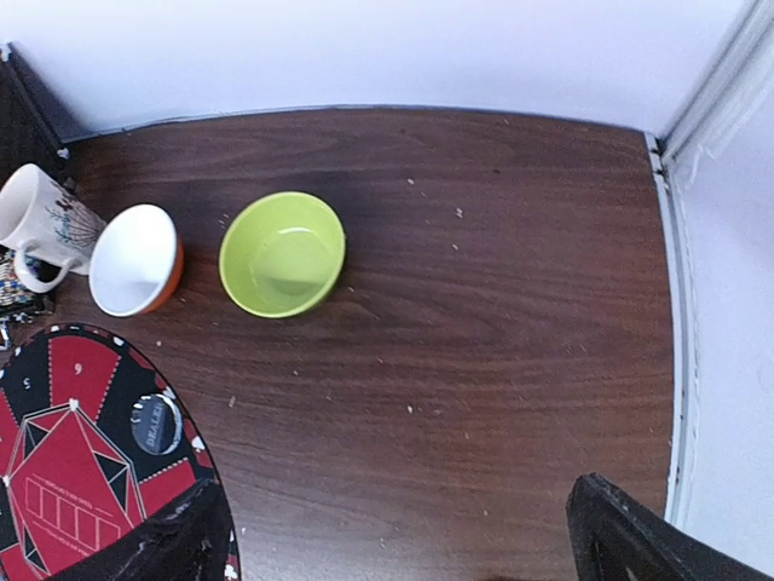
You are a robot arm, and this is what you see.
Prompt: Compute the x-y correction (end-effector frame, no approach) needed to point the gripper at the mug.
A. right 0.36 metres / up 0.02 metres B. left 0.36 metres / down 0.02 metres C. left 0.36 metres / up 0.02 metres D. right 0.36 metres / down 0.02 metres
Response: C. left 0.36 metres / up 0.02 metres

Prompt: How far to the side of the end effector does the green bowl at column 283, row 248 lie?
A. right 0.10 metres B. left 0.10 metres
Response: B. left 0.10 metres

